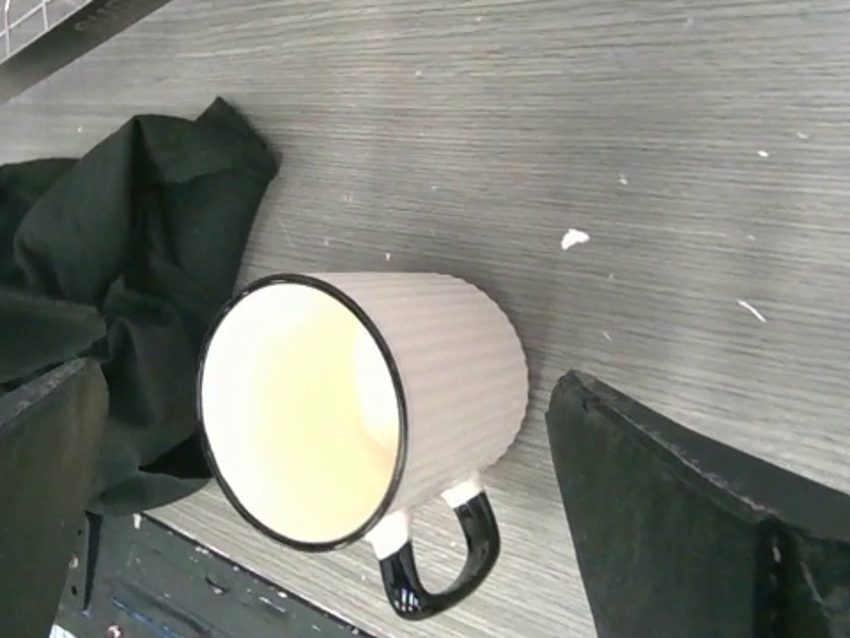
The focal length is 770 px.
how much further forward from the gripper tips to the black cloth near 114,227
Report lengths in cm. Format: JSON

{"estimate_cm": 18.1}

Determine if the black cloth near 114,227 is positioned left of the end effector. Format: JSON

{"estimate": true}

